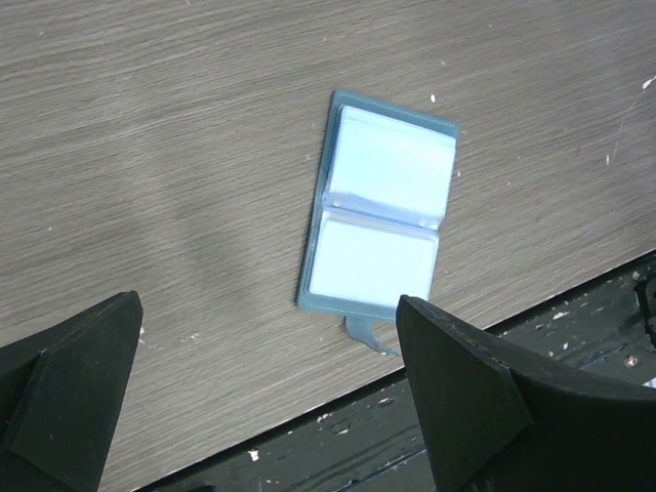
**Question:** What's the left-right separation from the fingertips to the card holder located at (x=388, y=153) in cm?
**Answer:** 8.5 to the right

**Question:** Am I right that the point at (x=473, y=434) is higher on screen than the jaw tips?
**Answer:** no

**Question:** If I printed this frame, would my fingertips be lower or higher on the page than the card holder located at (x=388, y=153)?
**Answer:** lower

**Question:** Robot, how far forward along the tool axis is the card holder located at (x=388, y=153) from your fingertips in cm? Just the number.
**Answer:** 17.2

